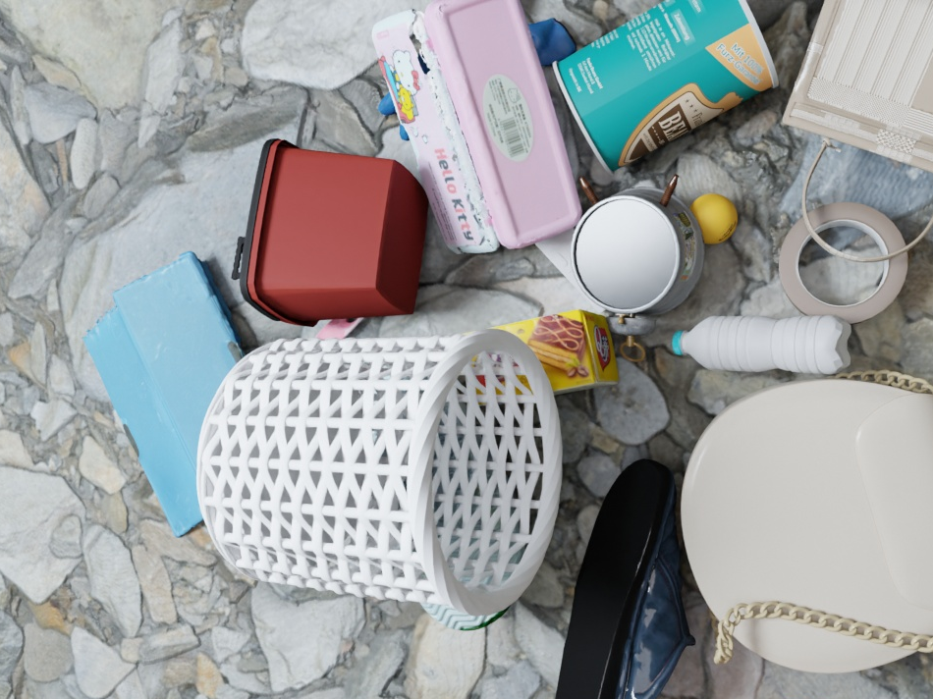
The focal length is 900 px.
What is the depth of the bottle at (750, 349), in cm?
70.0
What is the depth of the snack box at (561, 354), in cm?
73.8
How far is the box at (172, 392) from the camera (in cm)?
85.3
